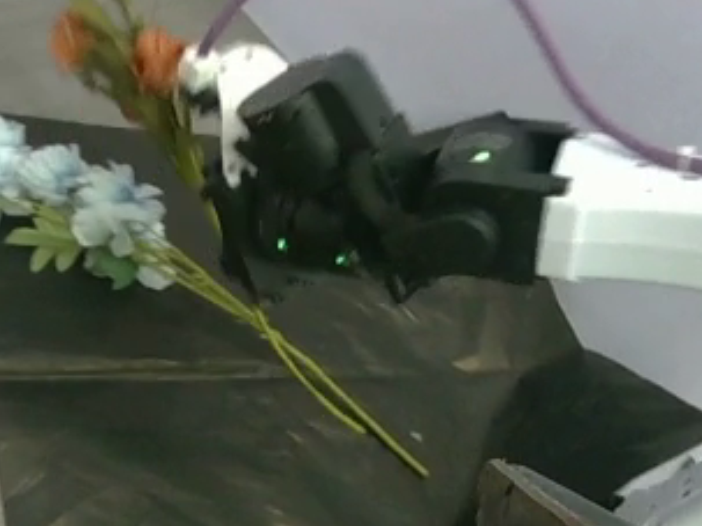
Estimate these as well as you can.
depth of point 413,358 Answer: Maybe 82.6 centimetres.
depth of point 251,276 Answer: Maybe 57.9 centimetres.
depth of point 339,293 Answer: Maybe 83.0 centimetres.
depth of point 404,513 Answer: Maybe 71.7 centimetres.
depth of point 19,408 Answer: Maybe 60.8 centimetres.
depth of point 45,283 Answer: Maybe 68.4 centimetres.
